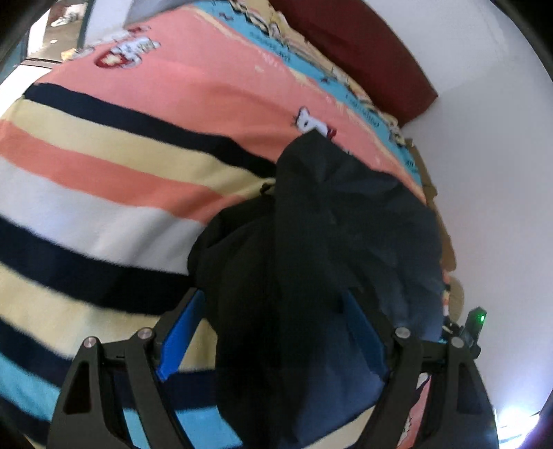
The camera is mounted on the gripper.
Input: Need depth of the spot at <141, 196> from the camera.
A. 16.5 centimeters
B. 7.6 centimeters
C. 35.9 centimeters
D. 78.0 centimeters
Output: A.
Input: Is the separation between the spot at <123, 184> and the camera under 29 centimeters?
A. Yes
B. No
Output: A.
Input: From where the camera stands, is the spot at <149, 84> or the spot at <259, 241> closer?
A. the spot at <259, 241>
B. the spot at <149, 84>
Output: A.
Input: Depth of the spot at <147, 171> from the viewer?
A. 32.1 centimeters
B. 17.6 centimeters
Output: B.
